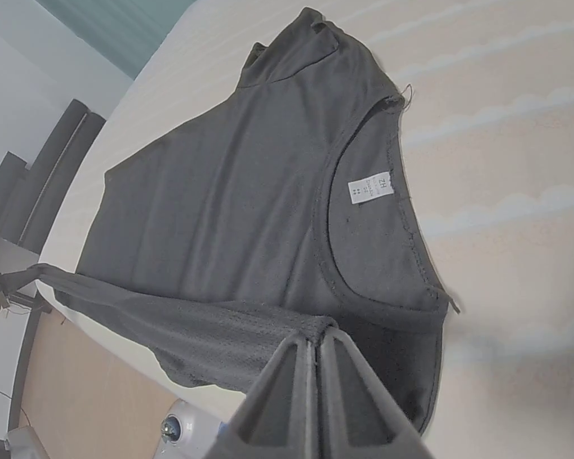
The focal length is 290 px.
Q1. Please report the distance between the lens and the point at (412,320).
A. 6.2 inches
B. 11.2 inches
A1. A. 6.2 inches

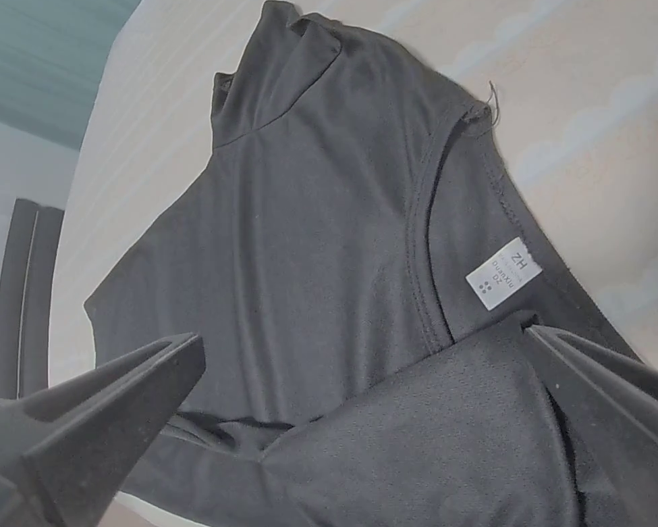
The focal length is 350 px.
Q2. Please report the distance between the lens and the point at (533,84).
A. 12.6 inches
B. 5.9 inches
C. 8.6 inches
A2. B. 5.9 inches

